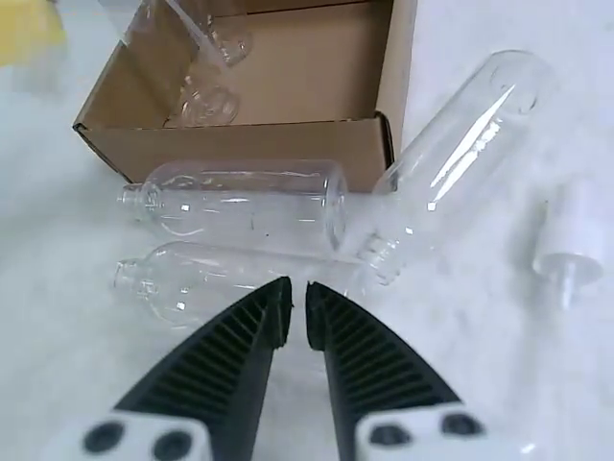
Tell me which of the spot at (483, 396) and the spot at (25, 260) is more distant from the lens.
spot at (25, 260)
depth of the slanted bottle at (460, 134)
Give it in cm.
23.2
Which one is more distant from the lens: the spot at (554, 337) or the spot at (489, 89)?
spot at (489, 89)
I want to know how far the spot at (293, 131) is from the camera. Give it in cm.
19.8
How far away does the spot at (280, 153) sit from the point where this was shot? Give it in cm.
21.6
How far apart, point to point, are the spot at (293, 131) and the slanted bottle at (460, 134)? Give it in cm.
9.4
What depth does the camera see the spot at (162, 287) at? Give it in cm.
21.5
